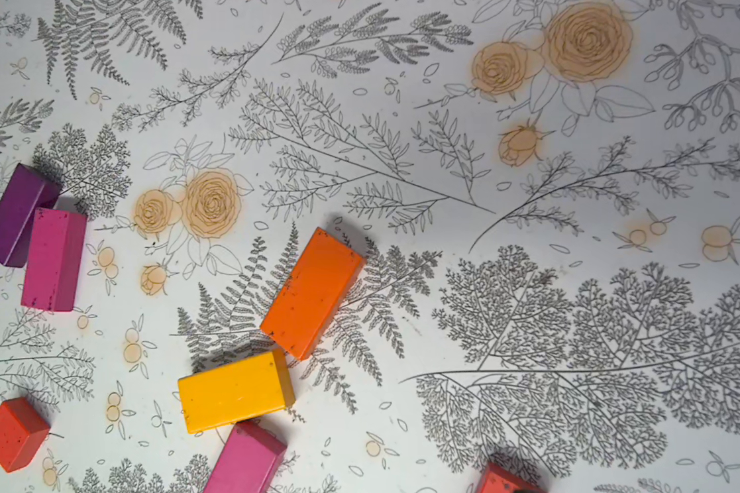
Query: wondering how long the orange-yellow block at <323, 275> is
No need to be exact.
Result: around 6 cm
Query: To pick up the orange-yellow block at <323, 275>, how wide is it across? No need to be exact.
Result: around 3 cm
Query: Which one is deeper in the image, the purple block at <32, 192> or the yellow block at <230, 394>?
Result: the purple block
Query: What's the depth of the orange-yellow block at <323, 275> in this frame? No need to be exact.
Result: around 23 cm
